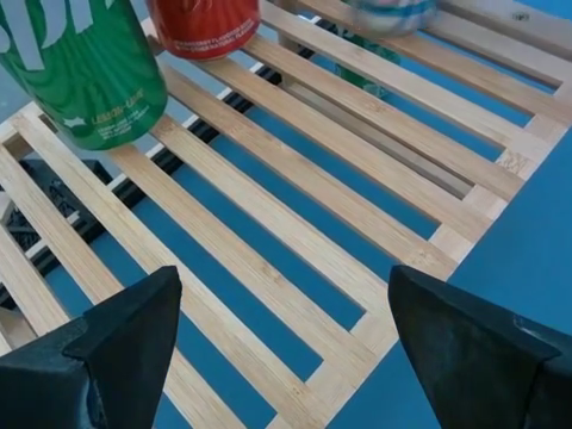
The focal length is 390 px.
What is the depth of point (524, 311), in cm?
30.6
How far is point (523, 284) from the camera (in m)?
0.32
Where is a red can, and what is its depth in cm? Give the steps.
Pixel: (204, 28)
Opposite edges: (156, 30), (256, 30)
Size in the image = 256 - 156 = 100 px
Real size: about 5.9 cm
Depth = focal length * real size / size in the image = 390 * 5.9 / 100 = 23.0 cm
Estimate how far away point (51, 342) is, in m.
0.06
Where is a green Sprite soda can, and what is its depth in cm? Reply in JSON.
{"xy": [69, 45], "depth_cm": 15.8}
